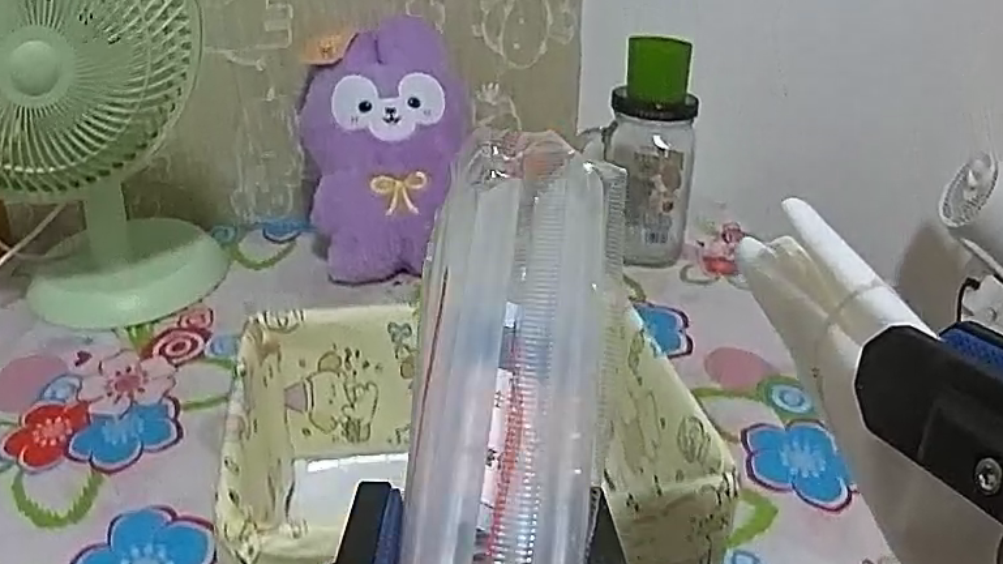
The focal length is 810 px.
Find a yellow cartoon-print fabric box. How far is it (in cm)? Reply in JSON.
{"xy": [321, 385], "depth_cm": 40.3}
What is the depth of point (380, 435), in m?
0.420
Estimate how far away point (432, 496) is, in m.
0.106
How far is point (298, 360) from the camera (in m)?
0.395
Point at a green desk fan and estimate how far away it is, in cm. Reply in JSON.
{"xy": [46, 25], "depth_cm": 41.7}
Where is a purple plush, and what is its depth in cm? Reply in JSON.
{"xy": [380, 119], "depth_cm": 61.7}
